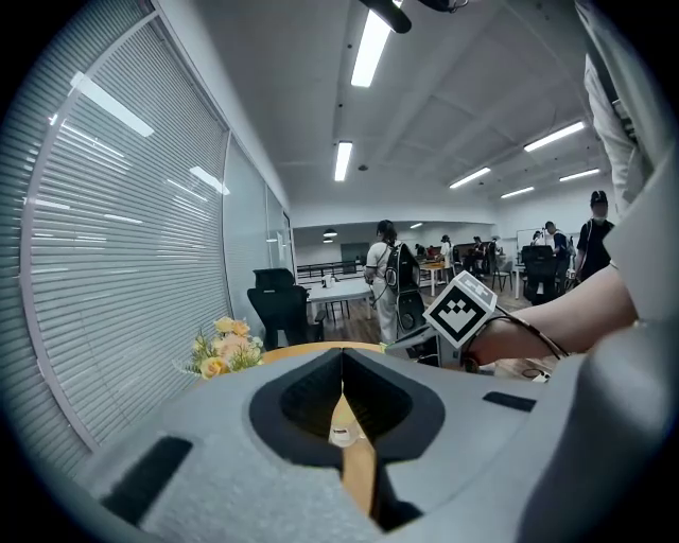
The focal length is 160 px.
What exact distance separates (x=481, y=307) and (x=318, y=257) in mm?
4915

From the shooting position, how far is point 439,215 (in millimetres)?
4382

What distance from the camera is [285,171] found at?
10.913 ft

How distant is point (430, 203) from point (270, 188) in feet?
14.522

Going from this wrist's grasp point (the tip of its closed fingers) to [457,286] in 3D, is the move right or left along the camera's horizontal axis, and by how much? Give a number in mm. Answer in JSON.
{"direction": "right", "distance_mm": 135}

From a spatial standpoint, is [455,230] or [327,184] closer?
[327,184]

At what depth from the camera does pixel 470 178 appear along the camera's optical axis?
292.3cm

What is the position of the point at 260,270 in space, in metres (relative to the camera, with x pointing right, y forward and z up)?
(-0.604, 1.138, 0.007)

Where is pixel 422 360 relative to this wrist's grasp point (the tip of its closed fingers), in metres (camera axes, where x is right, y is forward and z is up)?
(0.120, 0.106, -0.085)

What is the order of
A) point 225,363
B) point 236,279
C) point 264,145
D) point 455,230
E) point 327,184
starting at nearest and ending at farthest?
point 225,363, point 236,279, point 264,145, point 327,184, point 455,230

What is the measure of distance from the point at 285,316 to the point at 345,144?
2409 mm

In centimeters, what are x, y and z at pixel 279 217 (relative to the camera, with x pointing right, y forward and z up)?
(-115.5, 285.1, 102.6)

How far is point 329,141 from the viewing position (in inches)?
105.14

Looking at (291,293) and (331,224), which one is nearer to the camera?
(291,293)

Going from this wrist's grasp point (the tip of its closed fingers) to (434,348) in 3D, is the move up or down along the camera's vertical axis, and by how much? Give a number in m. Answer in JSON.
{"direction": "down", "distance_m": 0.059}

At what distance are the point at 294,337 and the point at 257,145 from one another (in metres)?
2.303

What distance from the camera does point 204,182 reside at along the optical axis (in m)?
0.749

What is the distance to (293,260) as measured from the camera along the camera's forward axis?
420.2 cm

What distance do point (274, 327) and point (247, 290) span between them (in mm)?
389

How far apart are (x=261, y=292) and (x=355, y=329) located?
1.958m

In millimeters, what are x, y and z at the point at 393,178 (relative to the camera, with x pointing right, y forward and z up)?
(1501, 4085, 2668)

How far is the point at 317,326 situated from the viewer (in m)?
1.587

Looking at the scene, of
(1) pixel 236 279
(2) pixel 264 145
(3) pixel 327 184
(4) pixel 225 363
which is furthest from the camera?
(3) pixel 327 184

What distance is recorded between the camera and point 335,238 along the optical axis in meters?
4.868

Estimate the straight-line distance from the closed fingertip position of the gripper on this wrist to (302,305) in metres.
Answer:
1.178

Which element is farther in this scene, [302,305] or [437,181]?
[437,181]

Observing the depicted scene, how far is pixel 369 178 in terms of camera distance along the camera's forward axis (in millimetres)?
4042
